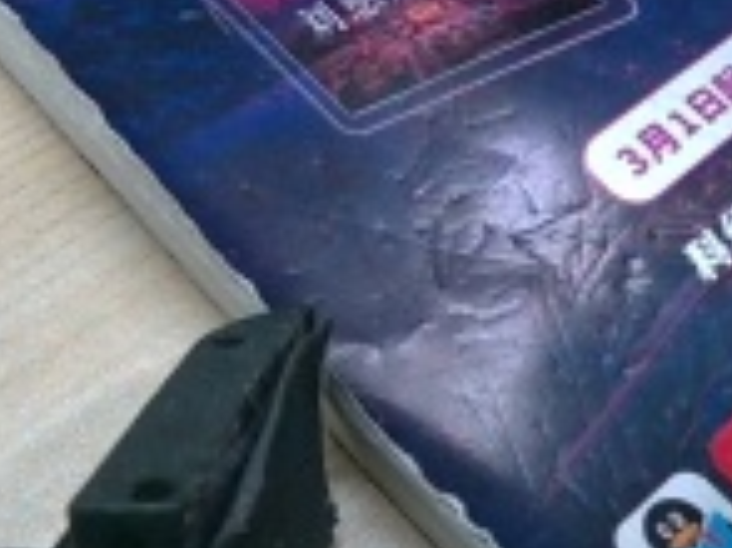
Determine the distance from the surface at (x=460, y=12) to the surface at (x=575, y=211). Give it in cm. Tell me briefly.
About 3.0 cm apart.
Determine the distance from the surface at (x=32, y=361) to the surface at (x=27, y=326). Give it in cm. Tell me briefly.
About 0.4 cm apart.
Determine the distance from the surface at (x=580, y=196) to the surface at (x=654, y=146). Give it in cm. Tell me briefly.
About 1.2 cm apart.
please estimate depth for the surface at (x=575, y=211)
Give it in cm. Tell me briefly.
Close to 10.5 cm.
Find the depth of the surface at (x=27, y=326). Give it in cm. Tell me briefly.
Roughly 12.1 cm from the viewpoint.
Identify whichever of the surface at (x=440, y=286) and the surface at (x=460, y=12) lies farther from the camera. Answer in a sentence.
That's the surface at (x=460, y=12).
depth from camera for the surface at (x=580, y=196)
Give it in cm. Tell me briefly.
Depth: 10.6 cm.
